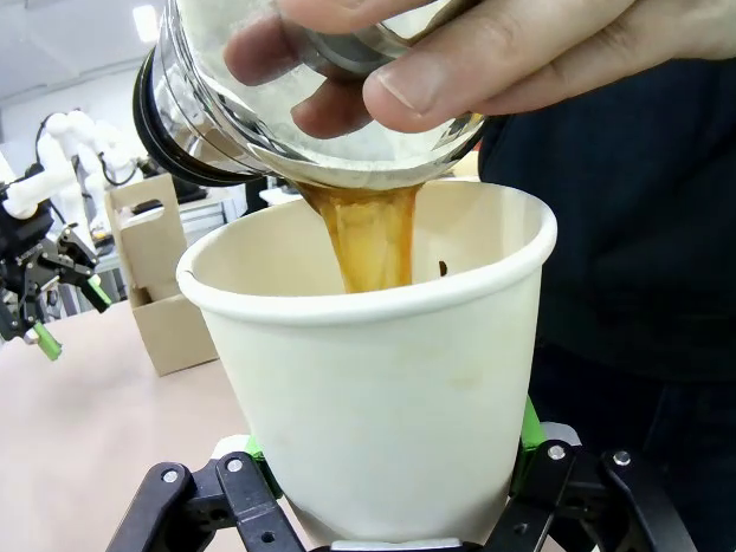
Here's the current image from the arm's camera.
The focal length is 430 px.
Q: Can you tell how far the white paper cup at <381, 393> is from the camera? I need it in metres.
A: Approx. 0.067 m
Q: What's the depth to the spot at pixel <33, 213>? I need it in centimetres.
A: Approx. 32.3 cm
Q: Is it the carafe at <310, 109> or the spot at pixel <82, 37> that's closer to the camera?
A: The carafe at <310, 109>
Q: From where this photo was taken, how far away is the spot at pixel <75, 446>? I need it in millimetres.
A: Approx. 344 mm
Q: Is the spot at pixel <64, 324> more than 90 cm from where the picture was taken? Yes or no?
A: No
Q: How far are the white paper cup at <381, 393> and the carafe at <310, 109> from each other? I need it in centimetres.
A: Approx. 6.5 cm
